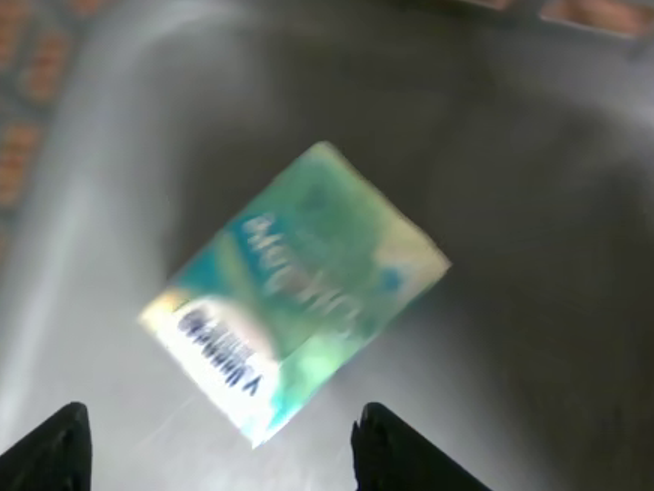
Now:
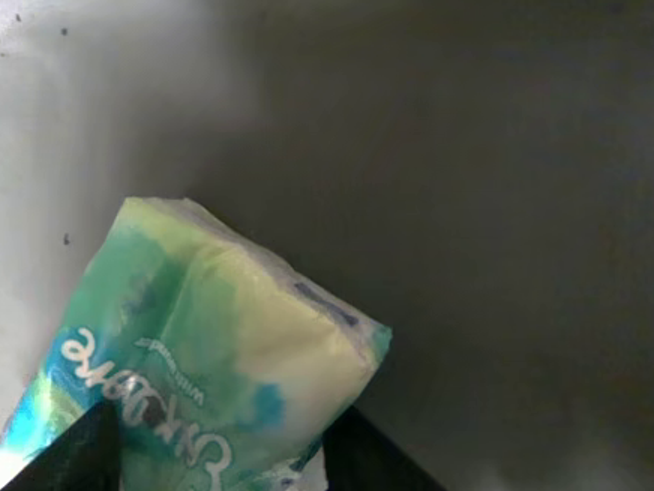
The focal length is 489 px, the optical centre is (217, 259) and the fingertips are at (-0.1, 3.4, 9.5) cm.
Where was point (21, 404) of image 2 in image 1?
[198, 258]
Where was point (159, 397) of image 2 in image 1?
[305, 272]
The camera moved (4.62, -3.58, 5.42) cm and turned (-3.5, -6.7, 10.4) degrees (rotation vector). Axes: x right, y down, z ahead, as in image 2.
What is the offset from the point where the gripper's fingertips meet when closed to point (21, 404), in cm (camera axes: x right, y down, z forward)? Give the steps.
Match in image 1: (198, 258)
Lens distortion: small
Without the rotation = (198, 258) rotated by (3.5, 6.7, -10.4) degrees = (252, 226)
Parallax in x = 252 − 21 = 231 px
Pixels from centre = 252 − 217 = 35 px
Depth = (focal length × move right − pixels from centre × move ahead) ÷ parallax = (489 × 4.62 − 35 × 5.42) ÷ 231 = (2259.18 − 189.7) ÷ 231 = 2069.48 ÷ 231 = 9.0 cm
Right of the camera = (x − centre x) × depth ÷ focal length = (21 − 217) × 9.0 ÷ 489 = -3.6 cm
Down from the camera = (y − centre y) × depth ÷ focal length = (404 − 259) × 9.0 ÷ 489 = 2.7 cm
Offset = (right, down, depth) − fingertips = (-3.6, 2.7, 9.0) − (-0.1, 3.4, 9.5) = (-3.5, -0.7, -0.5) cm
Between the fingers? maybe
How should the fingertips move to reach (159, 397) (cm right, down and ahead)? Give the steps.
Match in image 1: (305, 272)
Lens distortion: small
Without the rotation = (305, 272) rotated by (3.5, 6.7, -10.4) degrees = (364, 220)
Parallax in x = 364 − 159 = 205 px
Pixels from centre = 364 − 217 = 147 px
Depth = (focal length × move right − pixels from centre × move ahead) ÷ parallax = (489 × 4.62 − 147 × 5.42) ÷ 205 = (2259.18 − 796.74) ÷ 205 = 1462.44 ÷ 205 = 7.1 cm
Right of the camera = (x − centre x) × depth ÷ focal length = (159 − 217) × 7.1 ÷ 489 = -0.8 cm
Down from the camera = (y − centre y) × depth ÷ focal length = (397 − 259) × 7.1 ÷ 489 = 2.0 cm
Offset = (right, down, depth) − fingertips = (-0.8, 2.0, 7.1) − (-0.1, 3.4, 9.5) = (-0.7, -1.4, -2.4) cm
Between the fingers? no
